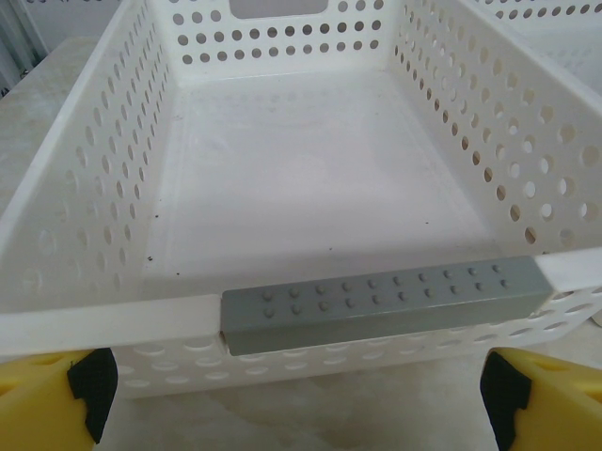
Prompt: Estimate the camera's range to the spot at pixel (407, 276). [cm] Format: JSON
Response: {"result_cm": 9}

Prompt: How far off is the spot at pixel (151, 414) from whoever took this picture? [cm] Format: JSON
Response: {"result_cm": 15}

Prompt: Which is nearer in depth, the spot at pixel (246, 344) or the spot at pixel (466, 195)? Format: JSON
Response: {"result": "spot at pixel (246, 344)"}

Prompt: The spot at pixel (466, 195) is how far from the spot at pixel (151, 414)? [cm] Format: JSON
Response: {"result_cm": 20}

